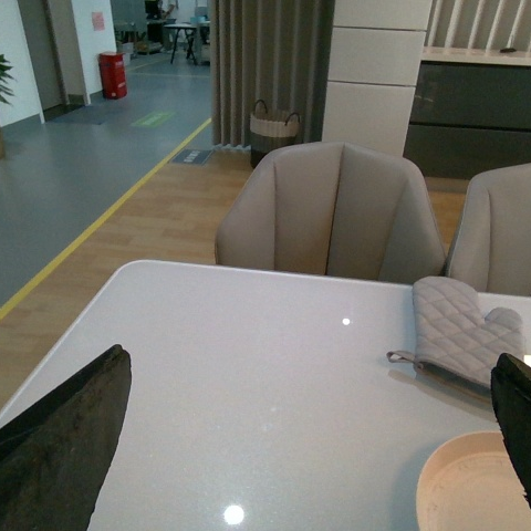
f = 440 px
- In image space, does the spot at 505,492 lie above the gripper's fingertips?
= no
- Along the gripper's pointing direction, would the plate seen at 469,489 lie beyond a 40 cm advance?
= no
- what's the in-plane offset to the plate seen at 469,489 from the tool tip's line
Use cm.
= right by 18.8, then down by 32.9
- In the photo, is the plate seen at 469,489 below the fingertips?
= yes
